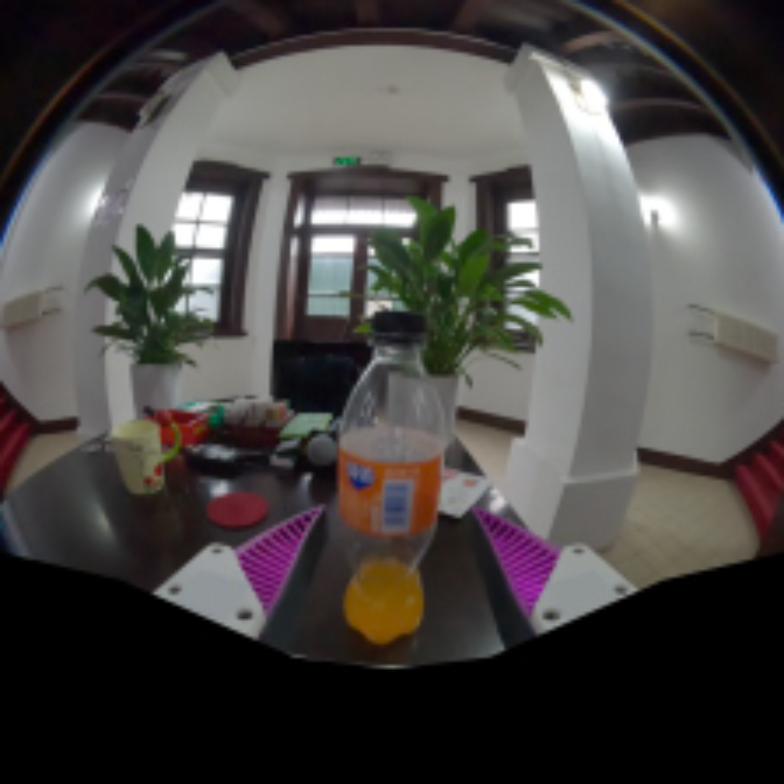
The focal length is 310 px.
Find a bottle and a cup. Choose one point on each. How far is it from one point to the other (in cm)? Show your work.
Bottle: pixel (393, 428), depth: about 15.0 cm
Cup: pixel (141, 456), depth: about 31.0 cm
Difference in the image plane: about 36.4 cm
Depth difference = 31.0 - 15.0 = 16.0 cm
Distance = sqrt(difference in the image plane^2 + depth difference^2) = sqrt(36.4^2 + 16.0^2) = 39.8 cm
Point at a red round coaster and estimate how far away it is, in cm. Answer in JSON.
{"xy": [236, 509], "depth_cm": 34.6}
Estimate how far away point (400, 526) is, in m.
0.150
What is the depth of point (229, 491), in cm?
38.9
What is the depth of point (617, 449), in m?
1.020
